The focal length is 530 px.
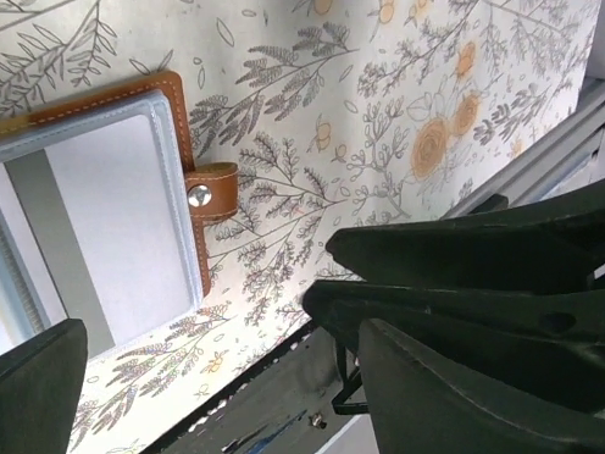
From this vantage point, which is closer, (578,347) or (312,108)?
(578,347)

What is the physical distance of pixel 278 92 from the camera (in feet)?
0.779

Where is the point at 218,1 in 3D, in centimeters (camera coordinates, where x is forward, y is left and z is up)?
(20.0, 3.2, 8.5)

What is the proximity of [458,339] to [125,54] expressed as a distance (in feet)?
0.473

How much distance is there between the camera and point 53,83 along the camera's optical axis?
16.3 centimetres

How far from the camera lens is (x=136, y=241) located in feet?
0.630

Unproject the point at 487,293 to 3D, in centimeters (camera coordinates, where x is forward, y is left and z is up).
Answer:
(16.6, -5.5, -2.0)

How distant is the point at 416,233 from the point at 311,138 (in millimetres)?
88

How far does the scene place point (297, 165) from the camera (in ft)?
0.867

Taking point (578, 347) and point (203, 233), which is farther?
point (203, 233)

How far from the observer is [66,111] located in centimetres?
16.6

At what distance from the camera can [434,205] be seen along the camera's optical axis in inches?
15.24

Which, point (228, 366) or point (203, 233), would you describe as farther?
point (228, 366)

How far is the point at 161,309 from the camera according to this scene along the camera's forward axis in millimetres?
214

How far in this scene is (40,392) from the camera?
10.2 centimetres

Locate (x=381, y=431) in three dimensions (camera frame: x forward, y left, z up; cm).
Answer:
(12.9, -1.9, -5.0)

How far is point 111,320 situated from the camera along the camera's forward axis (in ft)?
0.647

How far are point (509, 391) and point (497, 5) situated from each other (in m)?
0.313

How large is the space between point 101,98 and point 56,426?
110 mm

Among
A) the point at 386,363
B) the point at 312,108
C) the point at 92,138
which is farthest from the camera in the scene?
the point at 312,108

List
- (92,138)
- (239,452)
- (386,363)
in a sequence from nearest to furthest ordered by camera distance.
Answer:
1. (386,363)
2. (92,138)
3. (239,452)

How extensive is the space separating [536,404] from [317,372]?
270 millimetres
